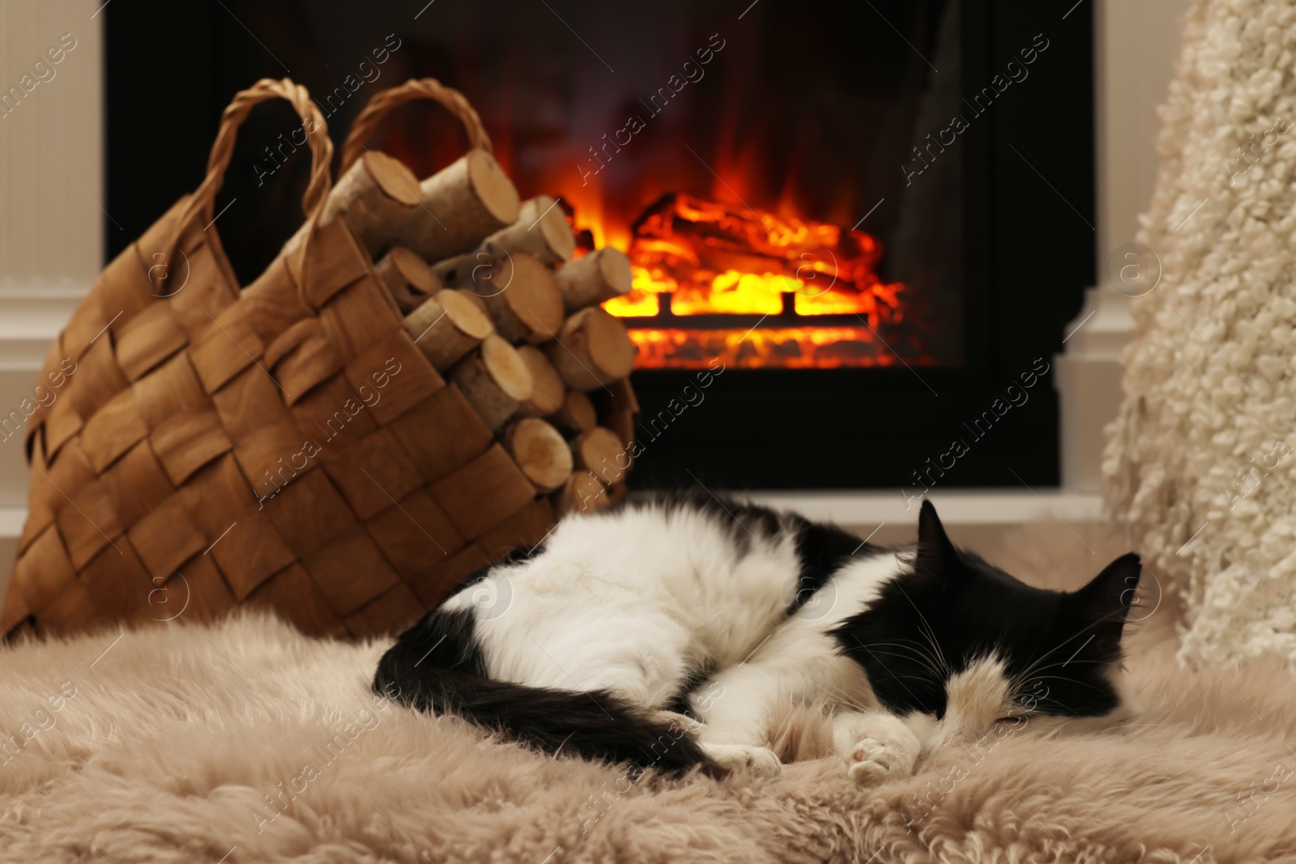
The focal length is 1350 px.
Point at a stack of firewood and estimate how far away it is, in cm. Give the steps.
Location: (507, 313)
Edges: (375, 151), (624, 492)
Span in pixels = sqrt((624 - 375)^2 + (492 - 151)^2) = 422 px
Physical span ≈ 30.8 cm
Distance = focal length * physical span / span in pixels = 1350 * 30.8 / 422 = 98.5 cm
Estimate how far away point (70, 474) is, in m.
0.96
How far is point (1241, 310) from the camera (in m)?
0.86
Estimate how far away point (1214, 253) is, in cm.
87.7
